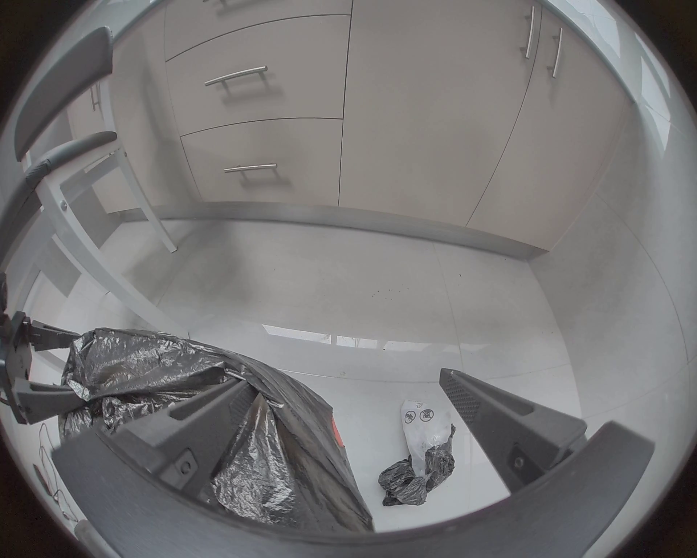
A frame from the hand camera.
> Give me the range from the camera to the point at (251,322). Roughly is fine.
40 cm.
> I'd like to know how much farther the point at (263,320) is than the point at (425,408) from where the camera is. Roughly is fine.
13 cm.
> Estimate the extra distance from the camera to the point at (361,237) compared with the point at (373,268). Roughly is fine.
8 cm.
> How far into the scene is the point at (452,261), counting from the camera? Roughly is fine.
57 cm.
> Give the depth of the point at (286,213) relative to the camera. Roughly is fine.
60 cm.
